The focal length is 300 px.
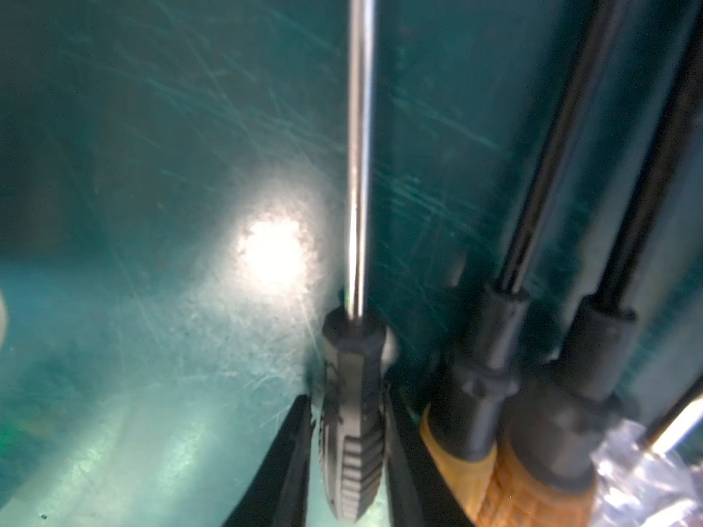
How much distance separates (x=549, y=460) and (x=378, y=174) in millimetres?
68

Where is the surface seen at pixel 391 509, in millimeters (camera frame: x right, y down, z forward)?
(12, 69, 92)

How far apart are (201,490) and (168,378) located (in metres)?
0.075

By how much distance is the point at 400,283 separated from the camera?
0.074 metres

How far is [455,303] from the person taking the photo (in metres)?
0.074

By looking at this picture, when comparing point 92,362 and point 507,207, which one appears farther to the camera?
point 92,362

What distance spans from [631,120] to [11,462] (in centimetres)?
28.1

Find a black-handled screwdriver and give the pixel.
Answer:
(354, 347)

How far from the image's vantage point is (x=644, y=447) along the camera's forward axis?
83 mm

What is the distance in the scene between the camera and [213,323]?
87 mm

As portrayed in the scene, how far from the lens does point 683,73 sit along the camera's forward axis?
47mm

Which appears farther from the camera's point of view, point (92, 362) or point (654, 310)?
point (92, 362)

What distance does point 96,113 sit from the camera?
0.061 m

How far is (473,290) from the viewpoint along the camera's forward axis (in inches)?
2.85

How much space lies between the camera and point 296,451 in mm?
72

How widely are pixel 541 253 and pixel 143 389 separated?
134 millimetres

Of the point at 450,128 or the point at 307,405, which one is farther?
the point at 307,405

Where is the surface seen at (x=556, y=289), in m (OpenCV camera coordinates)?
(0.046, 0.005, 0.070)
